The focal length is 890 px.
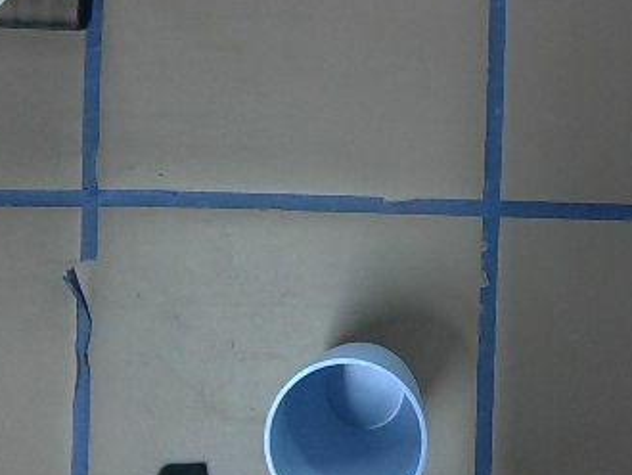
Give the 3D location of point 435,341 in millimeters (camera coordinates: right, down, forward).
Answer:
(71, 62, 532)

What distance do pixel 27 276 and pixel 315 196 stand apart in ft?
0.595

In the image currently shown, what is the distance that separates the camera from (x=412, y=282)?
0.531 metres

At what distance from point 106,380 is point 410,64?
0.868ft

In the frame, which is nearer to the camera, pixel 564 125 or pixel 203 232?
pixel 564 125

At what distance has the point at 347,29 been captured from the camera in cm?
52.5

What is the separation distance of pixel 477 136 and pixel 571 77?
66 millimetres

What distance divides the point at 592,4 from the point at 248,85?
0.694ft

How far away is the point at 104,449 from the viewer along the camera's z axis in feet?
1.848

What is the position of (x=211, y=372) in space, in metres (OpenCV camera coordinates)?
(-0.062, 0.081, 0.552)

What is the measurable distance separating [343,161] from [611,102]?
0.163 metres

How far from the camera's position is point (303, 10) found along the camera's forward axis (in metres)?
0.528

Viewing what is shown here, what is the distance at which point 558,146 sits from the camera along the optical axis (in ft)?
1.683

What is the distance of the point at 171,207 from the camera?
54.7cm

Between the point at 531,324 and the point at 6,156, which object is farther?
the point at 6,156

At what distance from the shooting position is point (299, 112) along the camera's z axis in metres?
0.533

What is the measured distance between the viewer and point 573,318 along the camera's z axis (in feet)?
1.703

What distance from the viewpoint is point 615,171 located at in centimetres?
51.0

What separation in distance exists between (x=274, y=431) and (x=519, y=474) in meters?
0.170

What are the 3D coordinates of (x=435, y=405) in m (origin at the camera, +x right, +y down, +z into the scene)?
(0.072, 0.100, 0.534)
